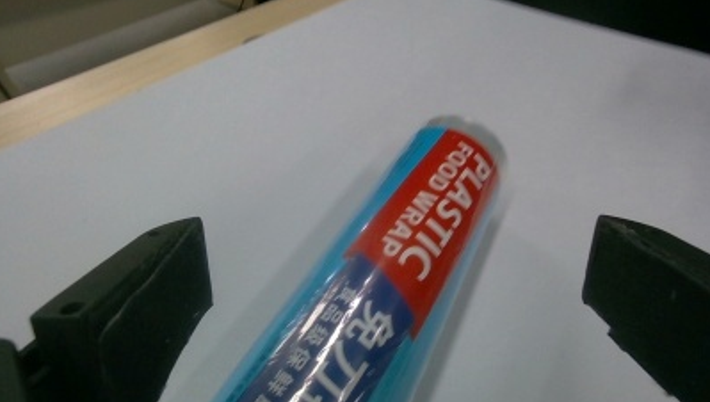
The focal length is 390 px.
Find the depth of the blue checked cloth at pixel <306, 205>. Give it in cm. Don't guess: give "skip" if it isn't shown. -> skip
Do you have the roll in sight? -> yes
